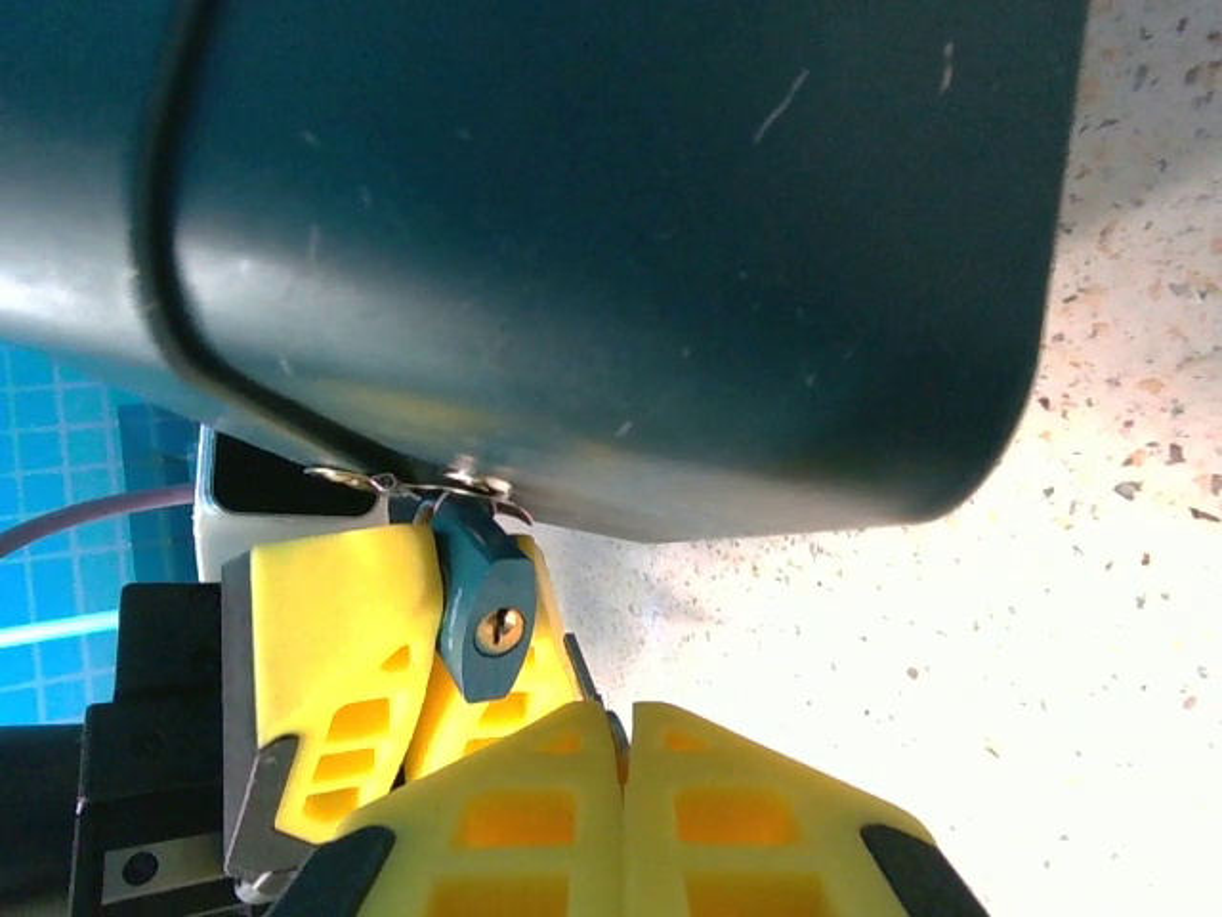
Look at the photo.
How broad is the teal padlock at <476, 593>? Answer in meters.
Looks like 0.015 meters.
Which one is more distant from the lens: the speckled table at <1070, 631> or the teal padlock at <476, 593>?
I think the speckled table.
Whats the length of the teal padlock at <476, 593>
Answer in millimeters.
Estimated 34 millimeters.
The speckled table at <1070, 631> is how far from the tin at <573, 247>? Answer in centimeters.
About 12.8 centimeters.
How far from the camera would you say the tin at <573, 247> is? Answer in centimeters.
5.6 centimeters or so.
